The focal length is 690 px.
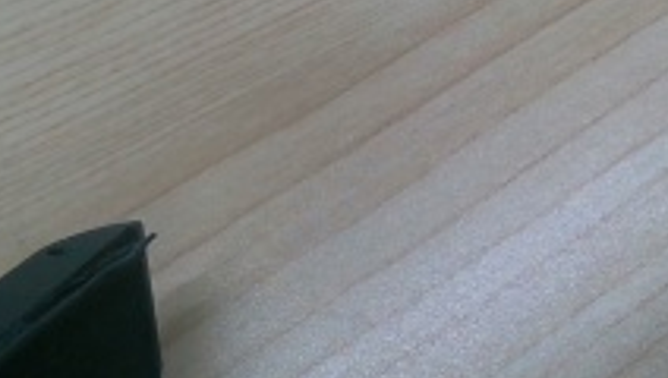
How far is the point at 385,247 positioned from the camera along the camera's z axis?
0.342 feet

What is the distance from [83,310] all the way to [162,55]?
65 millimetres

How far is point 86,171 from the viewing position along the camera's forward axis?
0.117 meters

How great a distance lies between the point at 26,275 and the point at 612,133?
8.7 cm

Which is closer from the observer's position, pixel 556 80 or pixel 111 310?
pixel 111 310

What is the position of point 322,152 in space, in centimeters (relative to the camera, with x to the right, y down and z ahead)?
(-0.1, -0.6, 11.3)

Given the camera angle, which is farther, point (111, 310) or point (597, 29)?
point (597, 29)

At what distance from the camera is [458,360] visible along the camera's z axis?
95 mm

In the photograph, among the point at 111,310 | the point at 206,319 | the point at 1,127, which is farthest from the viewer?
the point at 1,127

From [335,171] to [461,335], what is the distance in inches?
1.31

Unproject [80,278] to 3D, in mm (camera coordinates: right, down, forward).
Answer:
(-26, 9, 75)

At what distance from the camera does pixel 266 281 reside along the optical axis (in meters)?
0.104

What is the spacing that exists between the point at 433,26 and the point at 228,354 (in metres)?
0.067

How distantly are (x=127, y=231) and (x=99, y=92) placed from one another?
48 millimetres

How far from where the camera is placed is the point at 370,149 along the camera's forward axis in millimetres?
113

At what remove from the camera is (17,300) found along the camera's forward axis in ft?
0.229

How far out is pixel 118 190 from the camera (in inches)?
4.50

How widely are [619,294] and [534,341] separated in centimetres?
1.5

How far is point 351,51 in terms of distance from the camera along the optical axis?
0.401ft

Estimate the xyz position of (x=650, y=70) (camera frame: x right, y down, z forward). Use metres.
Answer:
(0.055, -0.021, 0.114)

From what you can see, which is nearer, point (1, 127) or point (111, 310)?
point (111, 310)

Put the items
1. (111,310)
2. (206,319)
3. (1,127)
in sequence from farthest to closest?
(1,127) > (206,319) > (111,310)

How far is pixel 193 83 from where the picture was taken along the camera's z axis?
0.403ft
